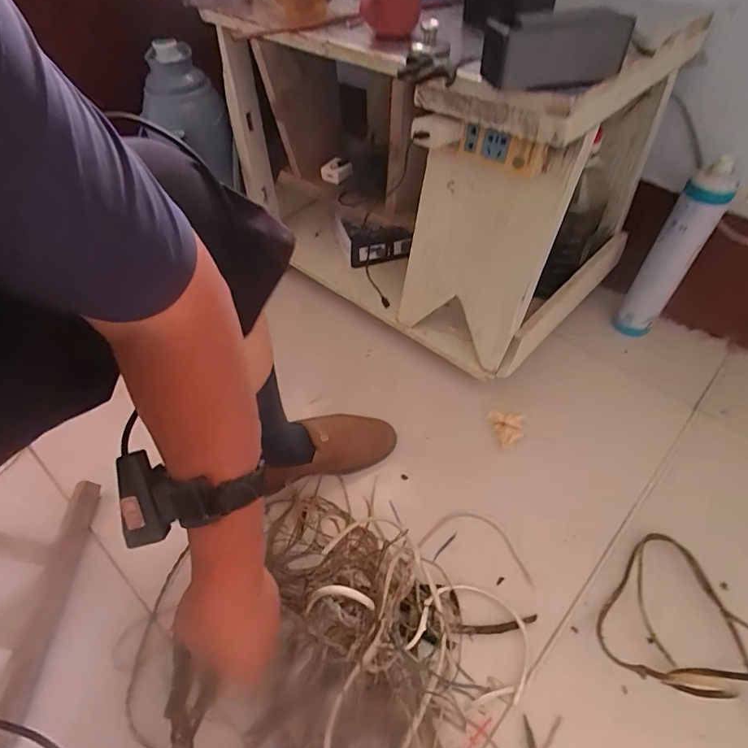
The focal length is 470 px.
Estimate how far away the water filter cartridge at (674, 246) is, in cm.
76.6
